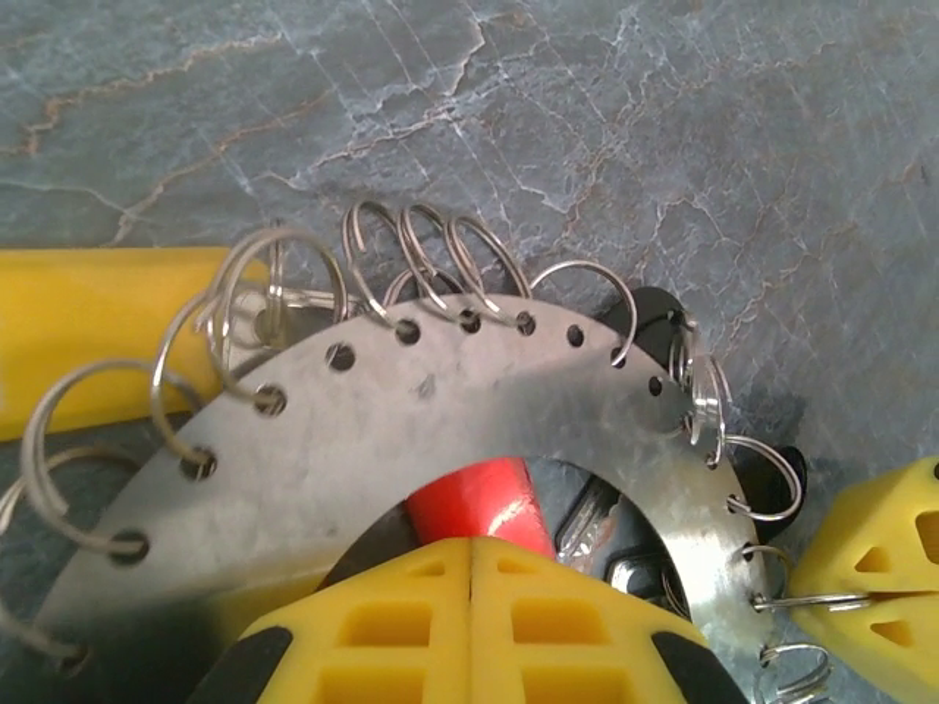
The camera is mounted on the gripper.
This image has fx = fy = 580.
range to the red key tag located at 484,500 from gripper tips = 1.1 cm
